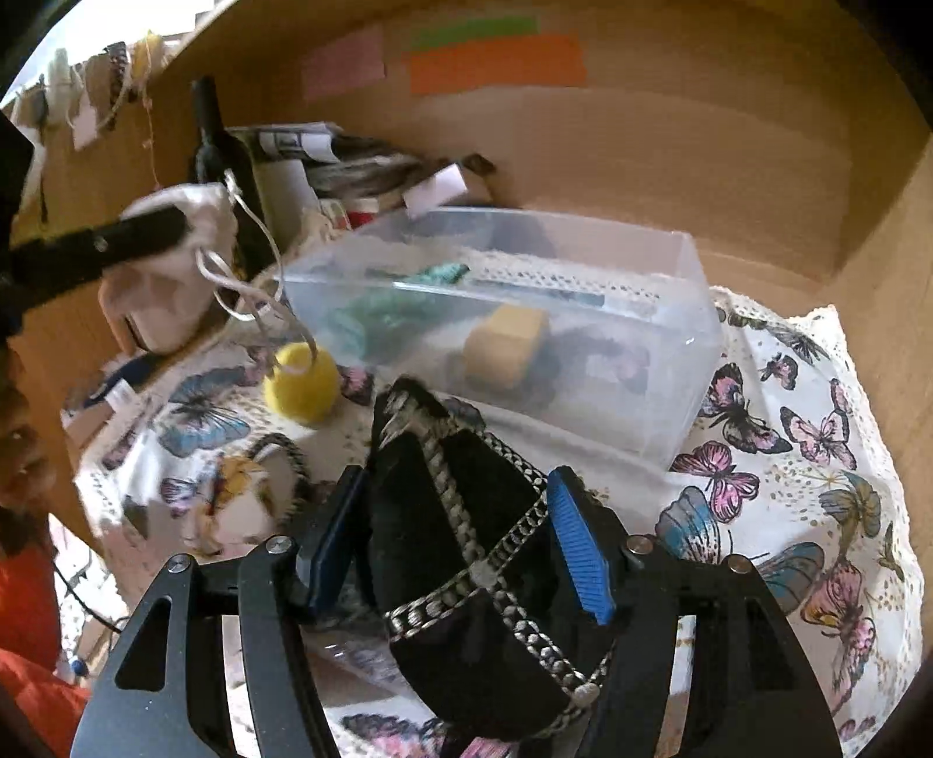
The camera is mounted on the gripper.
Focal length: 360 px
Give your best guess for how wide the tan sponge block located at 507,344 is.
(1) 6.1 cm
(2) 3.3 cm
(2) 3.3 cm
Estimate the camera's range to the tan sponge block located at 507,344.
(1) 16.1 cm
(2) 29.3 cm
(1) 16.1 cm
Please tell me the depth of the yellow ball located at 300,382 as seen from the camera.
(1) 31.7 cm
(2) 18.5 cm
(2) 18.5 cm
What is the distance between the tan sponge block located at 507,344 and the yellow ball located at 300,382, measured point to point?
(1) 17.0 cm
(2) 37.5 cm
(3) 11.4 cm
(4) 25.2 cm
(3) 11.4 cm
